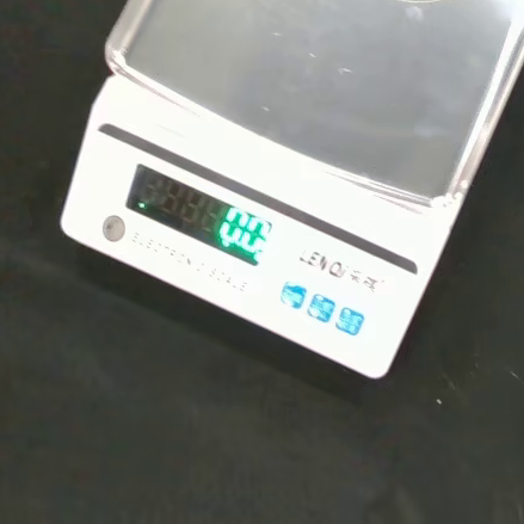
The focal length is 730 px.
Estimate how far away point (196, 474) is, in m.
0.389
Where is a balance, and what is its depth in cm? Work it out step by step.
Position in the image: (302, 167)
Endpoints: (119, 16), (477, 170)
Apparent size = sqrt((477 - 119)**2 + (170 - 16)**2) = 390 px
Physical size ~ 18.9 cm
Distance from the camera = focal length * physical size / apparent size = 730 * 18.9 / 390 = 35.4 cm
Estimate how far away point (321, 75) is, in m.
0.363
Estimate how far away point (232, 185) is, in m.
0.370
